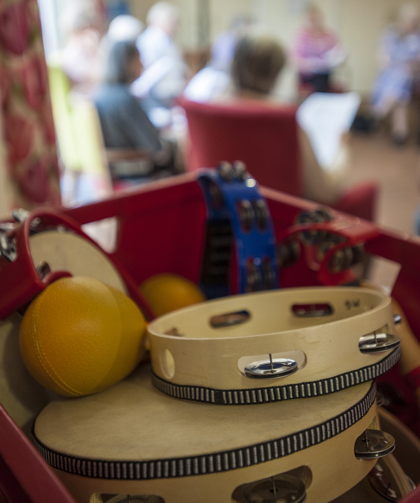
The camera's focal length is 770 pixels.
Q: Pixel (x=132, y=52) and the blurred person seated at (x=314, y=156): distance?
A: 1.34 m
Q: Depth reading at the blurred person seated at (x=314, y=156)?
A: 2.95 m
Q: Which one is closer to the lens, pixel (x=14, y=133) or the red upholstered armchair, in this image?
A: pixel (x=14, y=133)
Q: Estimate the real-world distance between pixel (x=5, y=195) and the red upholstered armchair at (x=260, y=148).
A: 1.04 m
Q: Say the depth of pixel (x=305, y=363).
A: 1.15 m
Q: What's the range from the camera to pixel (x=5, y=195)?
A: 2.23 m
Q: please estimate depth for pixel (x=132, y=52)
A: 3.83 m
